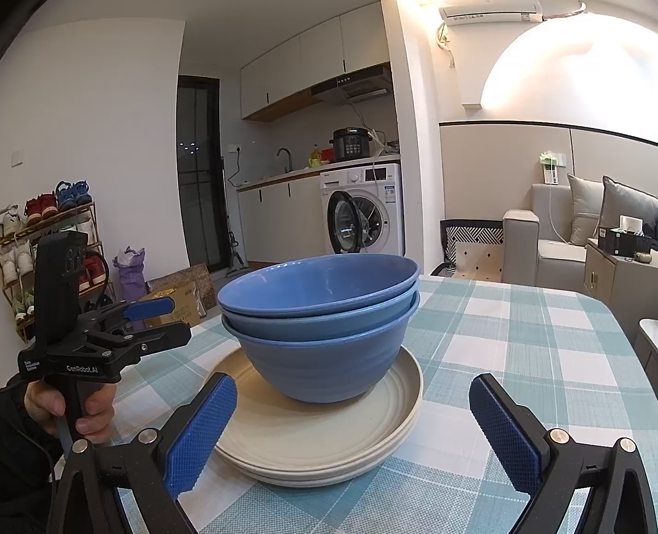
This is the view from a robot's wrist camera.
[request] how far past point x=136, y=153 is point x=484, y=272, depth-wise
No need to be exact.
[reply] By about 0.5 m.
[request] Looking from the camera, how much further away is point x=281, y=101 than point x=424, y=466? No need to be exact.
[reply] 2.2 m more distance.
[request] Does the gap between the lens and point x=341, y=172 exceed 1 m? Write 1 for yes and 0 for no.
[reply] 1
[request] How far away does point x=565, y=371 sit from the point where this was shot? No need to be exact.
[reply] 0.2 m.
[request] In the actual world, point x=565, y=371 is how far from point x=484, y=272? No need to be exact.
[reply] Close to 2.0 m.
